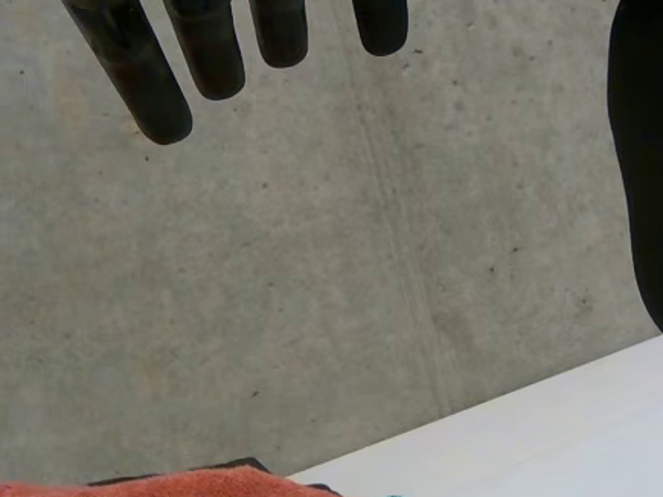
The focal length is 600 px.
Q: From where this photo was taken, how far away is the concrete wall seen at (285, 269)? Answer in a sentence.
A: In camera coordinates, the concrete wall seen at (285, 269) has a depth of 0.671 m.
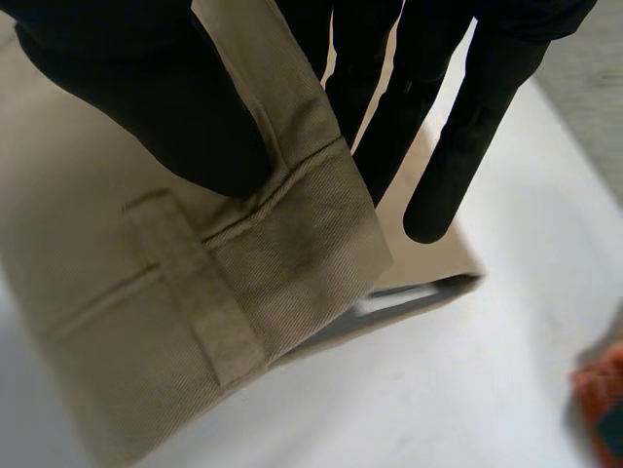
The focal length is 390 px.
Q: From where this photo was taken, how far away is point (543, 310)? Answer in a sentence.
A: In camera coordinates, point (543, 310) has a depth of 0.335 m.
